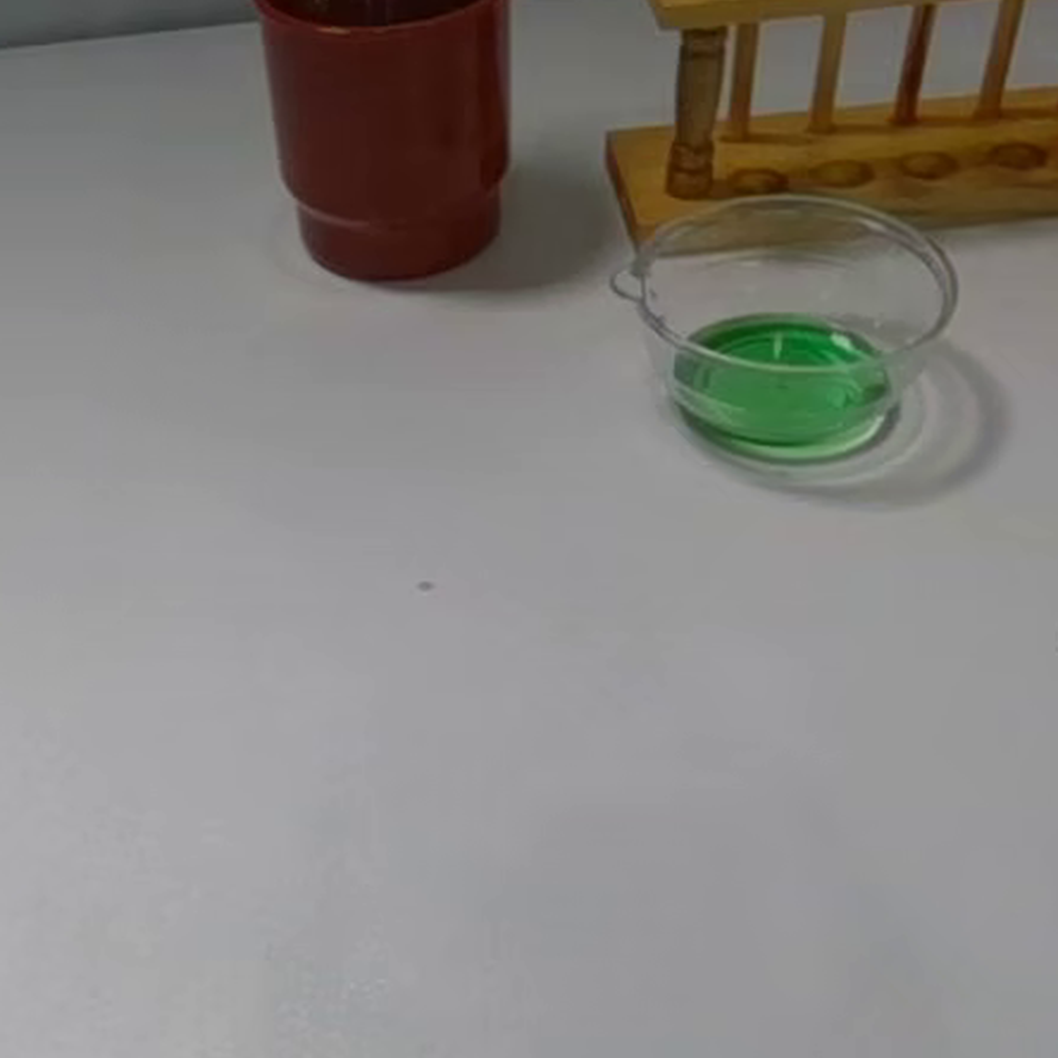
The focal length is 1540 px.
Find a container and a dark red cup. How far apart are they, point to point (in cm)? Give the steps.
Container: pixel (797, 296), depth ≈ 48.4 cm
Dark red cup: pixel (382, 86), depth ≈ 46.1 cm
Difference in the image plane ≈ 14.3 cm
Depth difference = 48.4 − 46.1 = 2.3 cm
Straight-line distance = √(difference in the image plane² + depth difference²) = √(14.3² + 2.3²) = 14.5 cm
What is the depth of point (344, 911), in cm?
34.2
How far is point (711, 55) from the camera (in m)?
0.472
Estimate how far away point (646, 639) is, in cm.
39.1
